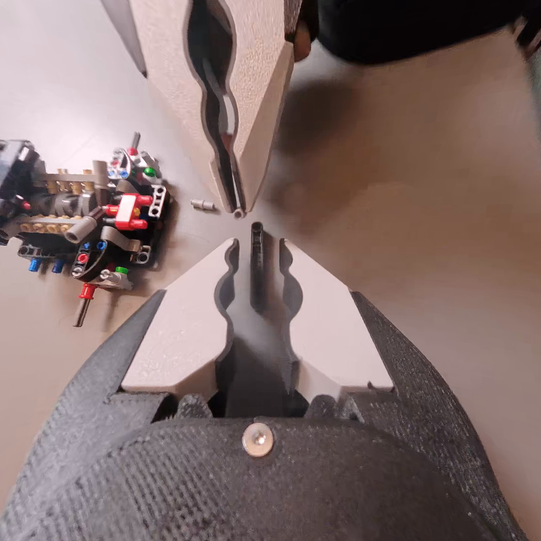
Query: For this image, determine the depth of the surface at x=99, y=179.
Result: Roughly 13.9 centimetres
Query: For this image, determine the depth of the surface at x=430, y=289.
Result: Roughly 15.5 centimetres
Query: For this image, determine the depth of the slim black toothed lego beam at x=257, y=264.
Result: Roughly 15.4 centimetres
